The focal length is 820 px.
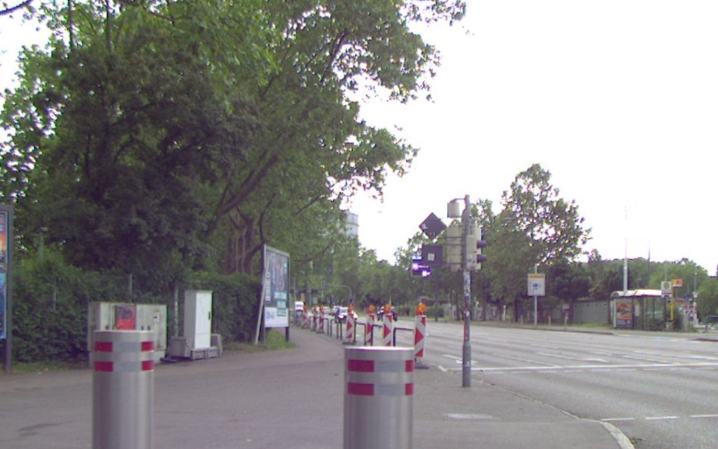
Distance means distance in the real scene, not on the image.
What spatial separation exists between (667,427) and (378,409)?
375cm

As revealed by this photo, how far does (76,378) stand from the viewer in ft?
50.6

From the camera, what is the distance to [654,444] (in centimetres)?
896

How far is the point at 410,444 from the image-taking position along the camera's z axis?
8067 mm

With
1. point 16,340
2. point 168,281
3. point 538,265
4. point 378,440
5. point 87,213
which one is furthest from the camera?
point 538,265

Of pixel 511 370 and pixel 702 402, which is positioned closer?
pixel 702 402

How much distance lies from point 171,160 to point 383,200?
25509mm

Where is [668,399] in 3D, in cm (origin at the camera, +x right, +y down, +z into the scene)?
(505, 275, 1334)

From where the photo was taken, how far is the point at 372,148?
40.7 m

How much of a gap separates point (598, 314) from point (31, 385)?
65755 mm

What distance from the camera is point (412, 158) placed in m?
39.8

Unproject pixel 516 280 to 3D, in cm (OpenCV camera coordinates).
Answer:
(1488, 522, 7802)

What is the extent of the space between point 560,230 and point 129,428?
70688 mm

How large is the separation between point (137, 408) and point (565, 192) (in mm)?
69852

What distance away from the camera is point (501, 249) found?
8008cm

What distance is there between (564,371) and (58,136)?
1431cm

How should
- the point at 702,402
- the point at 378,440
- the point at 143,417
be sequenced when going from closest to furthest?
1. the point at 378,440
2. the point at 143,417
3. the point at 702,402

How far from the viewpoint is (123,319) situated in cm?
1903

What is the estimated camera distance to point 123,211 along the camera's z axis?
22835 mm

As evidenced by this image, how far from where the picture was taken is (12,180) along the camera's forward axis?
2039 inches

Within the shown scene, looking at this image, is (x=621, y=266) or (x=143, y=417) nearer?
(x=143, y=417)

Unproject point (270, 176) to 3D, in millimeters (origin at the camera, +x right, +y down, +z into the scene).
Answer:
(-2834, -1446, 26565)

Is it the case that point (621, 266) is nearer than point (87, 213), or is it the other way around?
point (87, 213)
